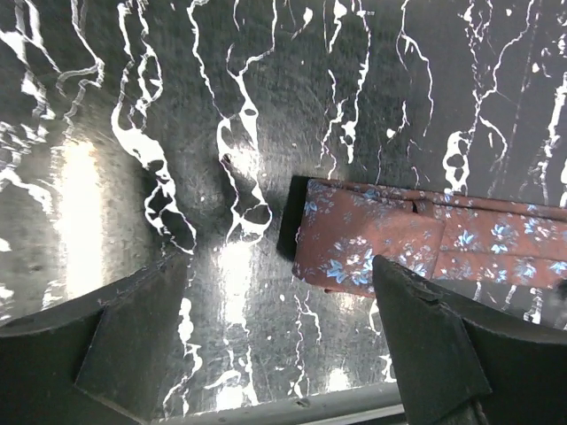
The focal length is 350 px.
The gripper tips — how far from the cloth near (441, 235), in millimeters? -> ~105 millimeters
